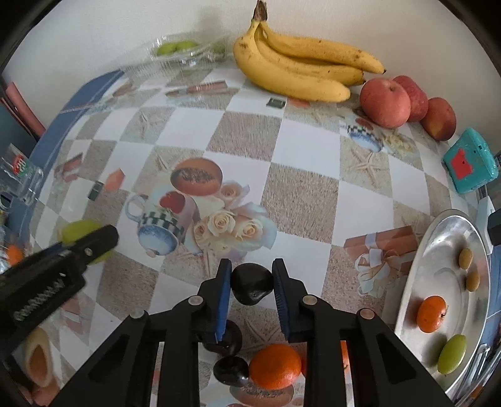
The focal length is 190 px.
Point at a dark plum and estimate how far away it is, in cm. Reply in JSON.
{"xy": [252, 283], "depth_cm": 11.3}
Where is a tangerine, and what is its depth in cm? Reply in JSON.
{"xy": [275, 365], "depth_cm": 9.4}
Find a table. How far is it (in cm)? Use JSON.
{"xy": [301, 194], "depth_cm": 16.4}
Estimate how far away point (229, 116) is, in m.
0.197
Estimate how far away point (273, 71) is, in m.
0.189
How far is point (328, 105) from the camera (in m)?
0.210
